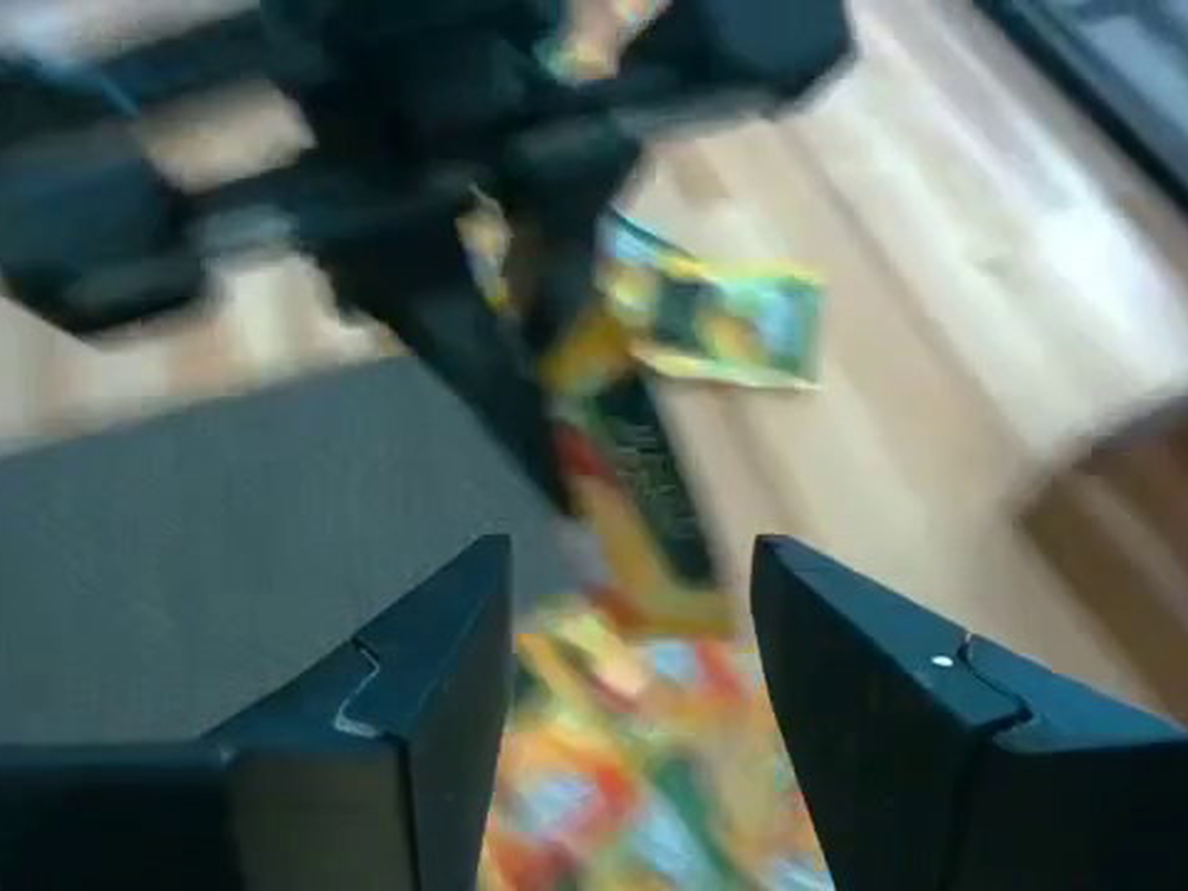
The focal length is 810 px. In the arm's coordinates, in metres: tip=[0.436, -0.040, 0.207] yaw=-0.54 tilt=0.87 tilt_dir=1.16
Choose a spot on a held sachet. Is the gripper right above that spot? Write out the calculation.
Held sachet: pixel (627, 471)
Spot straight below the gripper: (690, 765)
Error right in the image ≈ -0.006 m
Error up in the image ≈ 0.039 m
Image right, in the arm's axes = (cos(yaw), sin(yaw)) = (cos(-0.54), sin(-0.54)) = (0.858, -0.514)
Image up, in the arm's axes = (-sin(yaw), cos(yaw)) = (0.514, 0.858)
Move = error right · image right + error up · image up = -0.006 · (0.858, -0.514) + 0.039 · (0.514, 0.858) = (0.015, 0.037) m
Target = tip + move = (0.436, -0.040) + (0.015, 0.037) = (0.451, -0.003) m
Distance to move = √(0.015² + 0.037²) = 0.040 m
Lined up (within 0.02 m)? 0.040 ≥ 0.02, so no
